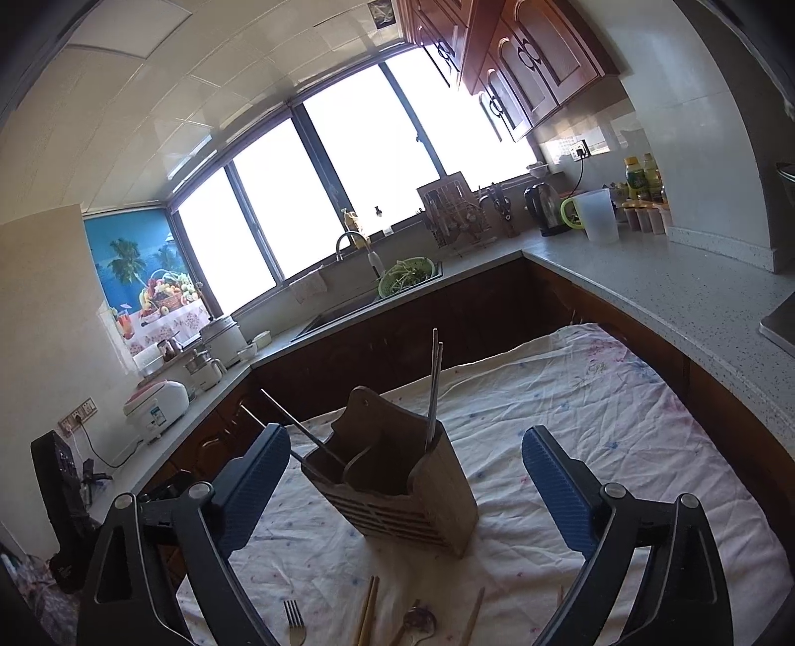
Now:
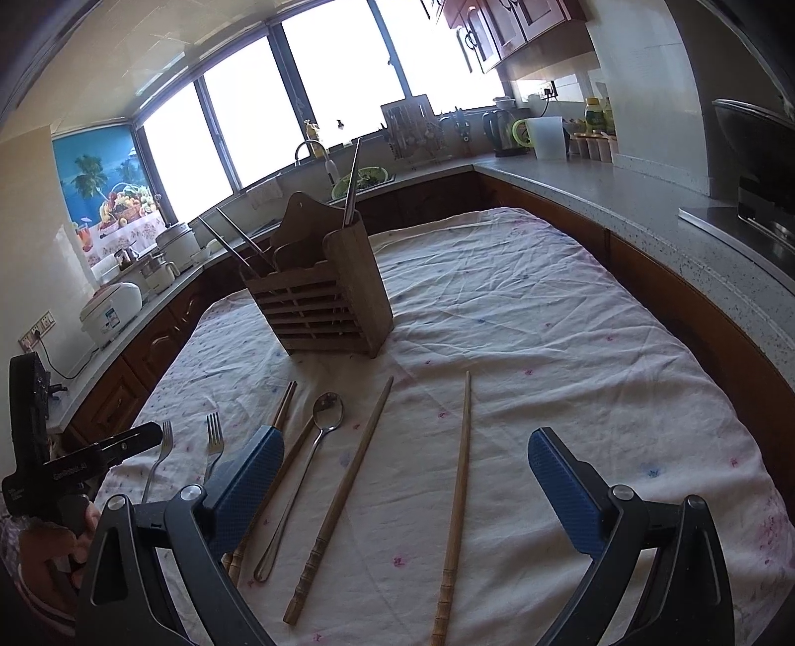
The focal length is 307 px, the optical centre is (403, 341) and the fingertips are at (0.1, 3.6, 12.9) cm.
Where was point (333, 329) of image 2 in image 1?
[417, 537]
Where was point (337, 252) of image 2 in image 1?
[424, 486]
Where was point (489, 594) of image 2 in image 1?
out of view
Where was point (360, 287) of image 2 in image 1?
[448, 508]
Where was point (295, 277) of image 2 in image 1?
[373, 499]
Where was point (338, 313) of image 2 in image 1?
[424, 531]
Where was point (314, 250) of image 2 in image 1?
[391, 468]
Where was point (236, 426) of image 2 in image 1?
[317, 613]
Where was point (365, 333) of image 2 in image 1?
[453, 544]
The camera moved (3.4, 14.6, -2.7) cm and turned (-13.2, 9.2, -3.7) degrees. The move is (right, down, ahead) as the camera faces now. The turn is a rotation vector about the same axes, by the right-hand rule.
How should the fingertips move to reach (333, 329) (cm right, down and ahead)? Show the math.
Same point in image 1: (417, 537)
Lens distortion: too large to triangulate
Depth by eye ≈ 32.8 cm
Right of the camera ≈ -7.7 cm
Down from the camera ≈ -1.3 cm
From the fingertips = (right, down, depth) - fingertips = (-7.7, -1.3, 32.8) - (0.1, 3.6, 12.9) = (-7.8, -4.9, 19.9) cm
Between the fingers? no
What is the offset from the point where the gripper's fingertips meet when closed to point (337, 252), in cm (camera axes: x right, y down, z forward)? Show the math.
Same point in image 1: (424, 486)
Lens distortion: too large to triangulate
Depth by eye ≈ 27.0 cm
Right of the camera ≈ -6.1 cm
Down from the camera ≈ -8.2 cm
From the fingertips = (right, down, depth) - fingertips = (-6.1, -8.2, 27.0) - (0.1, 3.6, 12.9) = (-6.2, -11.8, 14.1) cm
Between the fingers? no
